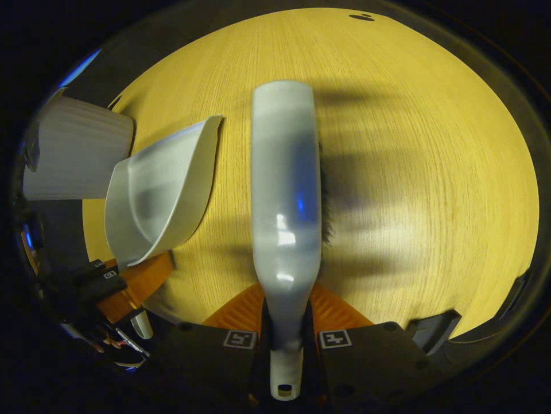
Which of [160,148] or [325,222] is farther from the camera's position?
[160,148]

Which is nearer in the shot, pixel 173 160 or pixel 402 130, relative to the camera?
pixel 402 130

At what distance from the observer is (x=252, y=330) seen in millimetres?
74

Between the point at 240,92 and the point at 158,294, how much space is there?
320 millimetres

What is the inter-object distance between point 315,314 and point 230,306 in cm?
5.2

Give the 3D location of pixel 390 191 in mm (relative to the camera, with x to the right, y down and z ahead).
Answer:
(84, -13, 115)

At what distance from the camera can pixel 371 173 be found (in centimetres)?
12.0

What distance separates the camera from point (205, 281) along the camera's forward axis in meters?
0.169

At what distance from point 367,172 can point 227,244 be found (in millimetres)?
133

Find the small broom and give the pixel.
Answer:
(286, 195)

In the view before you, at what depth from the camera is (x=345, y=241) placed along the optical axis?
127 mm

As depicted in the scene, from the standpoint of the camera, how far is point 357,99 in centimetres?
11.8

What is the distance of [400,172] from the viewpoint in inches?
4.41

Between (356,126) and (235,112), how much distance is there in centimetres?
10.8

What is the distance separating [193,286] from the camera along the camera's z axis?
0.176 meters

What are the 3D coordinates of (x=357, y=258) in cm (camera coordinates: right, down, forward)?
(6.2, 4.4, 12.3)

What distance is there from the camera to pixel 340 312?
0.087m
